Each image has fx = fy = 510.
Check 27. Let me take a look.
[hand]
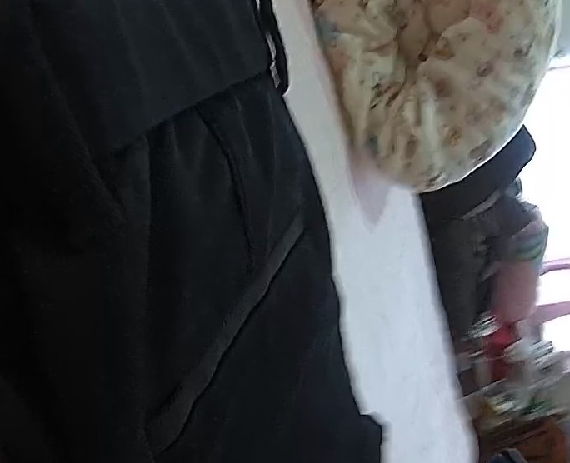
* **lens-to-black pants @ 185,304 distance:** 12.7 cm
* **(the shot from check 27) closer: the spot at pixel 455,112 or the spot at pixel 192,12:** The spot at pixel 192,12
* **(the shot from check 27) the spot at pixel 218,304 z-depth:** 14.6 cm
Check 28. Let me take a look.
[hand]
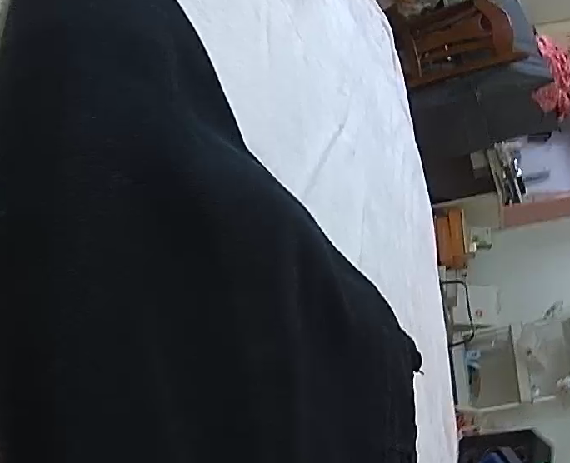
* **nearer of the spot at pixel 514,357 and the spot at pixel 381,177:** The spot at pixel 381,177
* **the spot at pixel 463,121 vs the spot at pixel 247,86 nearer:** The spot at pixel 247,86
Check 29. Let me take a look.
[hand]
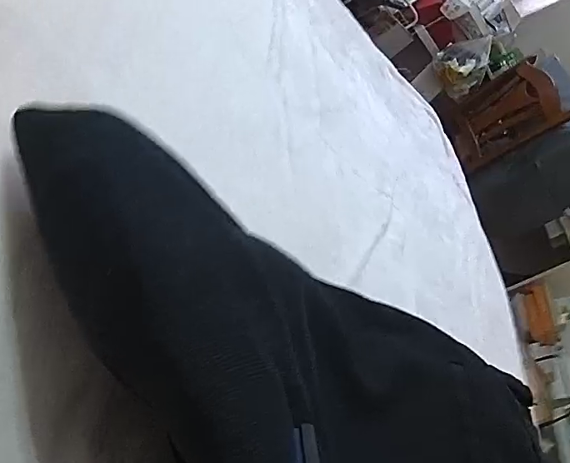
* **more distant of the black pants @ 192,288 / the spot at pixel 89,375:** The spot at pixel 89,375
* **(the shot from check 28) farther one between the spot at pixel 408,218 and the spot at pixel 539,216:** The spot at pixel 539,216
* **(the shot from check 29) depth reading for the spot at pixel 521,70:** 192.0 cm
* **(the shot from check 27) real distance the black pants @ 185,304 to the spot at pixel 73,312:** 3.9 cm
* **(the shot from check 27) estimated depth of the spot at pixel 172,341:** 12.2 cm
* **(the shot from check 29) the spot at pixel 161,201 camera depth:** 16.5 cm
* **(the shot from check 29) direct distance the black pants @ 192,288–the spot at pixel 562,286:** 252.7 cm
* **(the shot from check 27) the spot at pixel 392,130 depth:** 59.2 cm
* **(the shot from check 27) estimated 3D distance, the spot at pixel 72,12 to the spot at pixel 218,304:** 9.0 cm
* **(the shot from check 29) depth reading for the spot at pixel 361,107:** 81.6 cm
